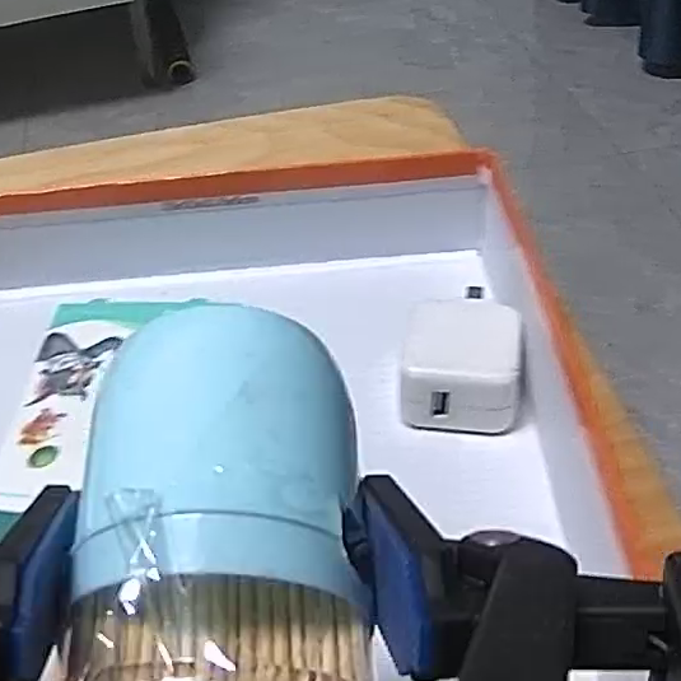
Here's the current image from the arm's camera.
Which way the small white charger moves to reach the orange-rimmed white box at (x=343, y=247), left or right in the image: left.
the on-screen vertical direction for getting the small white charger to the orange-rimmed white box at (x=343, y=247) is up
